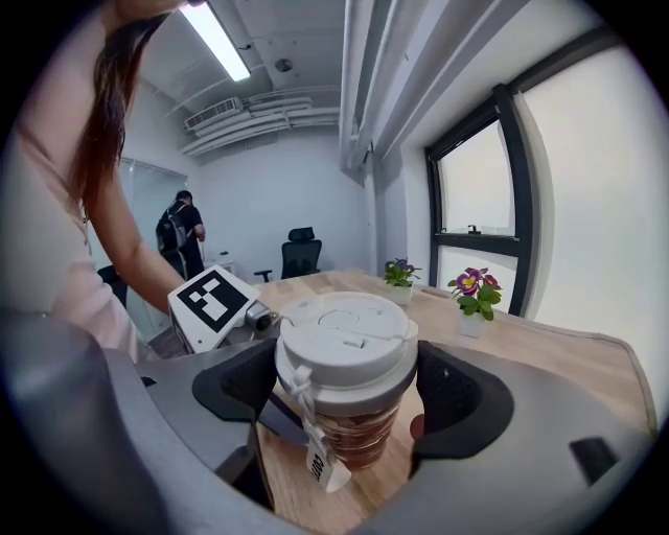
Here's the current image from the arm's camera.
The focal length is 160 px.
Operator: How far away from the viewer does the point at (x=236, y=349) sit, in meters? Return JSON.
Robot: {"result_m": 0.063}
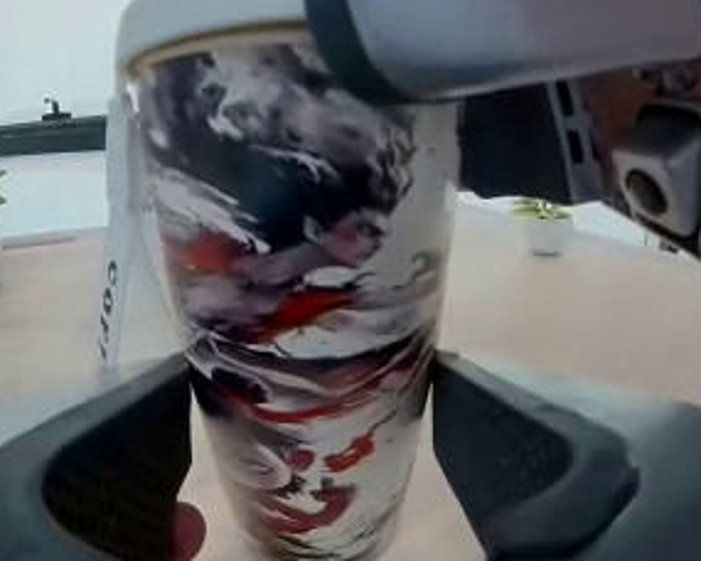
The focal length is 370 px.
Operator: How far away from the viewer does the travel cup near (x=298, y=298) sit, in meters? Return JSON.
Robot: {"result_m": 0.063}
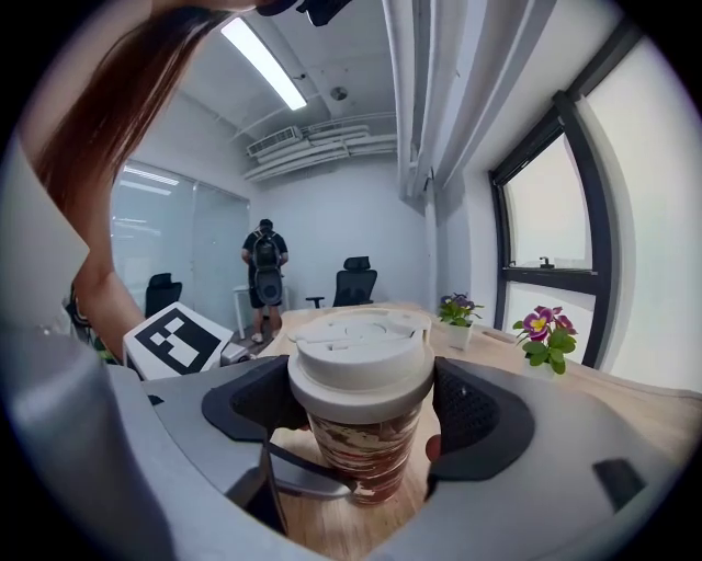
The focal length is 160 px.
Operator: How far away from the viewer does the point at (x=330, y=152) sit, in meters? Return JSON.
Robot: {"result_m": 2.191}
